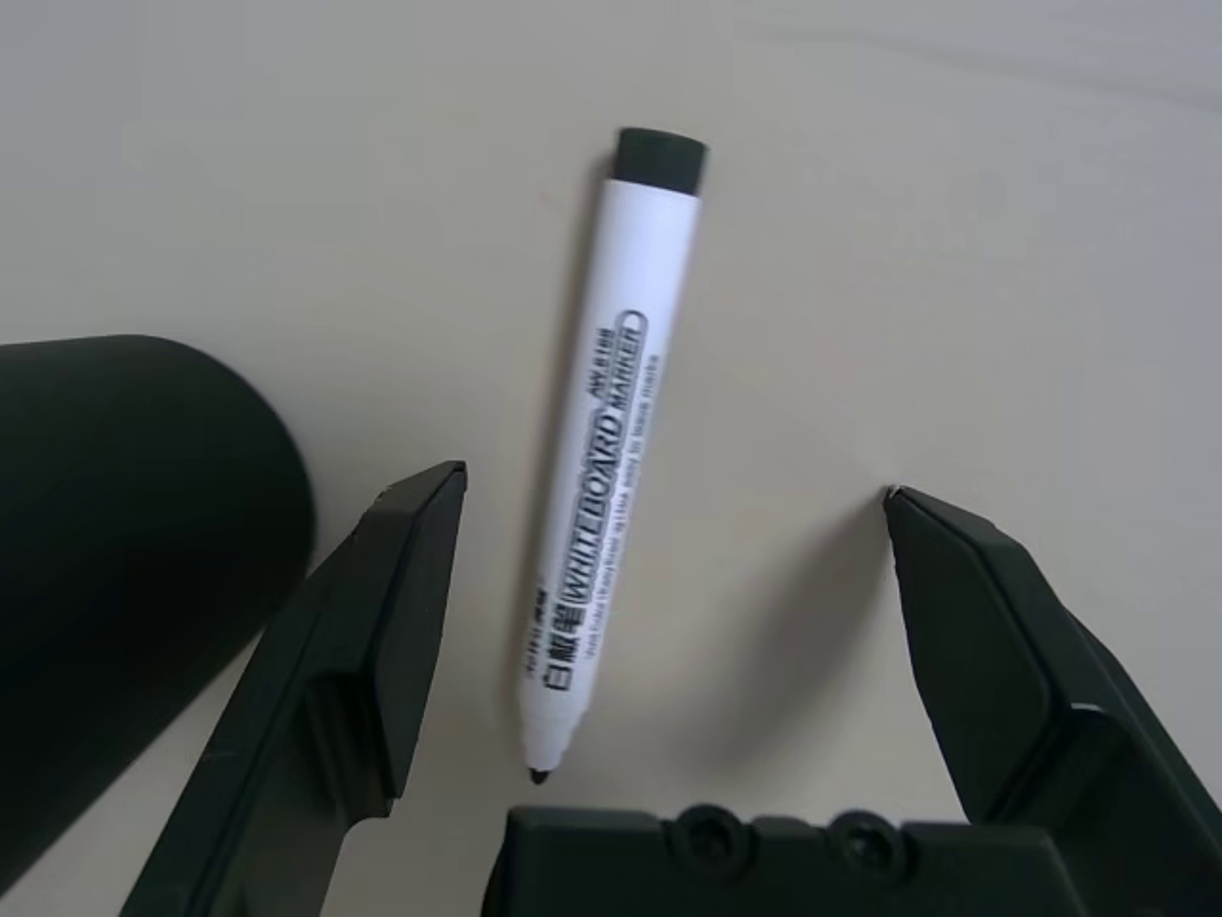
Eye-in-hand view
The z-distance from the camera to the marker is 12.2cm.
The z-distance from the camera to the black cup is 9.8cm.
To grasp the marker, the gripper must open about 1.5cm.
The longest side of the marker is approximately 11.6cm.
